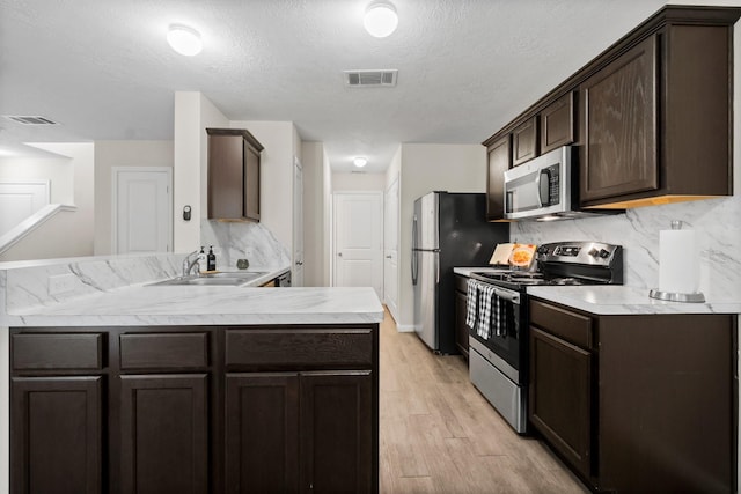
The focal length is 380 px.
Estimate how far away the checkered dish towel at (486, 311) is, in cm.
263.7
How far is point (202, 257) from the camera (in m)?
3.44
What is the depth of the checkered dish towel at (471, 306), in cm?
293.9
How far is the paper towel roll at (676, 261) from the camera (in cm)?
168.7
